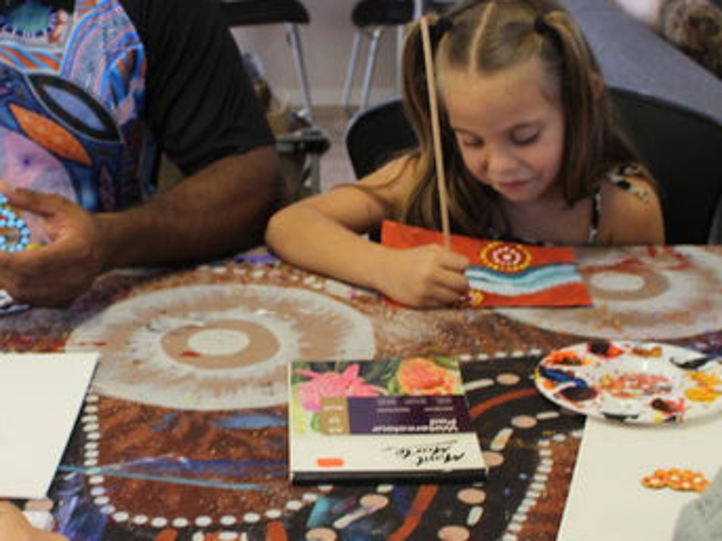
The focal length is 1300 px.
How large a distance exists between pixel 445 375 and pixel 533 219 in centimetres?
70

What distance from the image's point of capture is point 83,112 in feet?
5.92

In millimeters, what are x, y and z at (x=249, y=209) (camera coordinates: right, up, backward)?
(-153, 84, -1777)

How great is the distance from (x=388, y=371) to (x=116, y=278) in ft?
1.43

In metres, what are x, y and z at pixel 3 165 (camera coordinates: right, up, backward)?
(-0.50, 0.15, -1.79)

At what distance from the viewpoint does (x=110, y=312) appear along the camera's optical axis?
1.42 meters

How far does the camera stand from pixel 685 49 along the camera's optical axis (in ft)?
12.3

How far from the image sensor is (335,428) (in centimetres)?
113

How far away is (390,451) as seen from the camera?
1.10 m

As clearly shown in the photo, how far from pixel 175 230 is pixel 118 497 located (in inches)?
24.5

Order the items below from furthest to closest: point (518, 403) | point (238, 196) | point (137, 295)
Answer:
point (238, 196), point (137, 295), point (518, 403)

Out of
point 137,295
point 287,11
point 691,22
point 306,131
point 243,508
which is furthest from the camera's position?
point 287,11

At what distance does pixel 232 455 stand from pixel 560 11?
96cm

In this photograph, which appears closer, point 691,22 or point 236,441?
point 236,441

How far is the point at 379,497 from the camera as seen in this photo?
1037 mm

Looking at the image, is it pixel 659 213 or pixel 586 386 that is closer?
pixel 586 386

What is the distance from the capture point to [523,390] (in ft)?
4.05

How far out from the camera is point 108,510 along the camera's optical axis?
3.31 feet

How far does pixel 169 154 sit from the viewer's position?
1919 millimetres

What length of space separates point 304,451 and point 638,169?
96 cm

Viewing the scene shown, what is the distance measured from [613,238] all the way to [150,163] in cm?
71

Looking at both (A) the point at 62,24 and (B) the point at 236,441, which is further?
(A) the point at 62,24

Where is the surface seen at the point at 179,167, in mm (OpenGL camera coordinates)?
(-271, 154, -1927)
